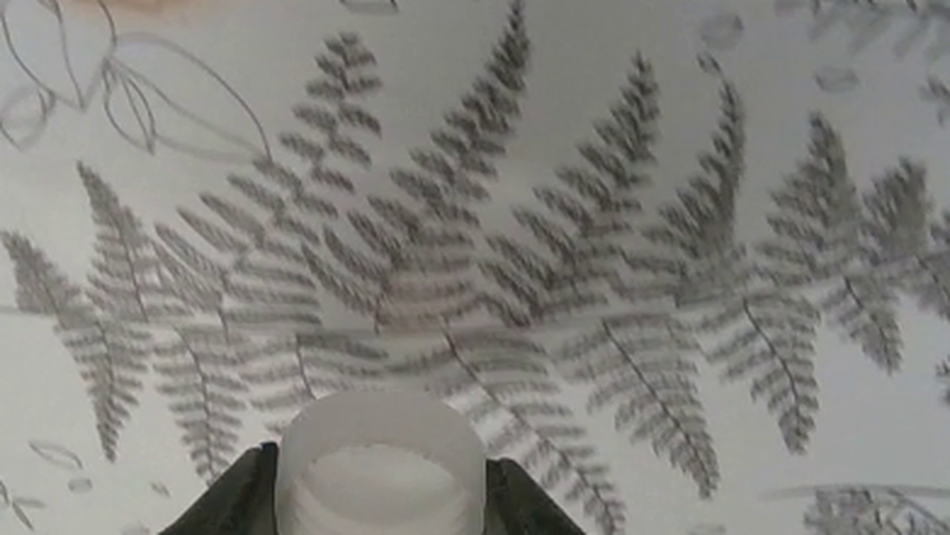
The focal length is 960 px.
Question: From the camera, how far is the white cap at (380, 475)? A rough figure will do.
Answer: about 140mm

